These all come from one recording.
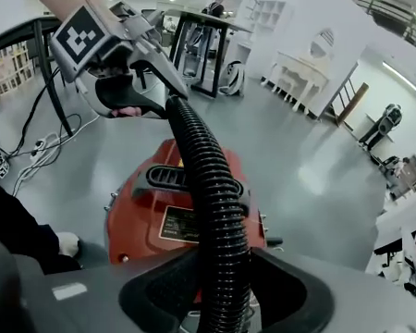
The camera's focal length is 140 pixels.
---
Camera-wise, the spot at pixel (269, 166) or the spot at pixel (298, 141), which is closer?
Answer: the spot at pixel (269, 166)
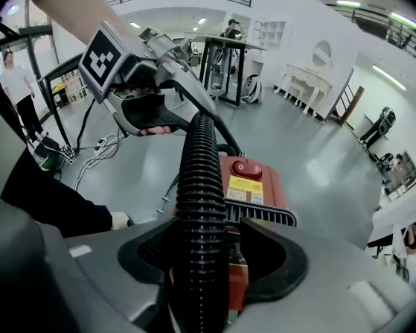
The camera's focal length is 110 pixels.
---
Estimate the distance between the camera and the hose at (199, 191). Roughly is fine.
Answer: 0.1 metres
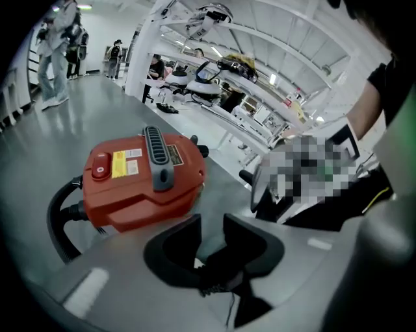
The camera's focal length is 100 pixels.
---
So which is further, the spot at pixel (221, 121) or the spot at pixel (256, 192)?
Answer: the spot at pixel (221, 121)
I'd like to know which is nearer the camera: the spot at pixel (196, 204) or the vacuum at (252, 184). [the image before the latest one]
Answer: the spot at pixel (196, 204)
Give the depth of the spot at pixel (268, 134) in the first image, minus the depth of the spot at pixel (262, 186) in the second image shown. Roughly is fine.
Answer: 1.0 metres
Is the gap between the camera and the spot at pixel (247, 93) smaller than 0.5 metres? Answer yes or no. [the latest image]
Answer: no
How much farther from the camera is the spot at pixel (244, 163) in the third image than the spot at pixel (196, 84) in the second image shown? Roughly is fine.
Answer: 1.4 metres
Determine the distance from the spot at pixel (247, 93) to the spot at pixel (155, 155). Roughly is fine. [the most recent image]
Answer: 1.4 metres
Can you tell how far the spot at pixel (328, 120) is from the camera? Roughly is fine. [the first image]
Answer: 2.7 metres
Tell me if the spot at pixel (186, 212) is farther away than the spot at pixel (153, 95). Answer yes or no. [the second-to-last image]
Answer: no
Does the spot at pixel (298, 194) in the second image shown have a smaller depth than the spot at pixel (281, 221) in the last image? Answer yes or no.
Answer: no
